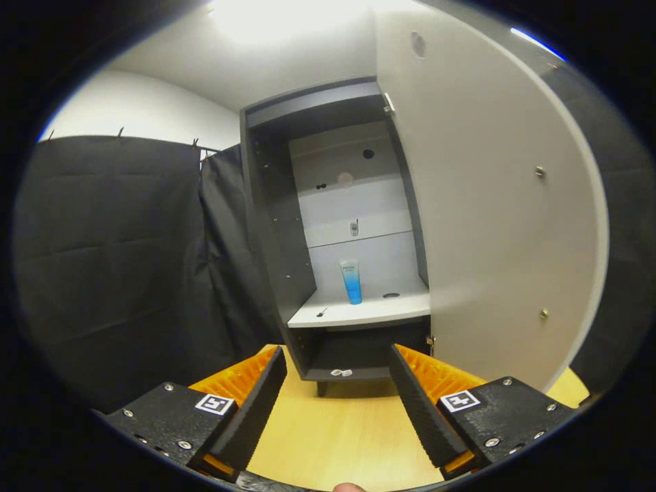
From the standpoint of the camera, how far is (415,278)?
2.052 ft

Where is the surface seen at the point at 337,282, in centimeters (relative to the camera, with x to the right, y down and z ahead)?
(3.1, 13.6, 71.7)

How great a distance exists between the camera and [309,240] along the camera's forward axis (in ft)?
2.37

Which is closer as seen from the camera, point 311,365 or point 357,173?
point 311,365

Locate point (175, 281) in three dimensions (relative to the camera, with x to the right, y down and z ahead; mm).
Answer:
(-707, 178, 847)

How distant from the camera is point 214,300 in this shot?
3.183 ft

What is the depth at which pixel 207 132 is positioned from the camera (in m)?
1.27

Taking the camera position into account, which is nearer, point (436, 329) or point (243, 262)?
point (436, 329)

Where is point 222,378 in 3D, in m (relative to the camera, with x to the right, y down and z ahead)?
(-0.060, 0.082, 0.092)

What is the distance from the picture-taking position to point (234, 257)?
1016 millimetres

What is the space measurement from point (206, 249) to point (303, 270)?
0.67m

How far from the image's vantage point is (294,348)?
47.6 centimetres

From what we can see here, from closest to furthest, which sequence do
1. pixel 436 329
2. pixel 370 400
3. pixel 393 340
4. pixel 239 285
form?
1. pixel 436 329
2. pixel 370 400
3. pixel 393 340
4. pixel 239 285

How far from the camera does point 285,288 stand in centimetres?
52.0

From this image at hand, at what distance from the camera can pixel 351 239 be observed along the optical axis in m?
0.69

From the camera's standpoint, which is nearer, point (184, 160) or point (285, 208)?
point (285, 208)

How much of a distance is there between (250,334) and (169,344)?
41.9cm

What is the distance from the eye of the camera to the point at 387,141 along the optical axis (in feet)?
2.13

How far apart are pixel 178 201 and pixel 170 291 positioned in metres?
0.53

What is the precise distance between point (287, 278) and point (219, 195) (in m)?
0.85

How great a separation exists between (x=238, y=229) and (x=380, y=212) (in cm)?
71.2

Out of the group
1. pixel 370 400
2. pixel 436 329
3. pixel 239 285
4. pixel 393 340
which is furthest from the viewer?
pixel 239 285

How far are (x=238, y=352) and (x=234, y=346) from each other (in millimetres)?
44
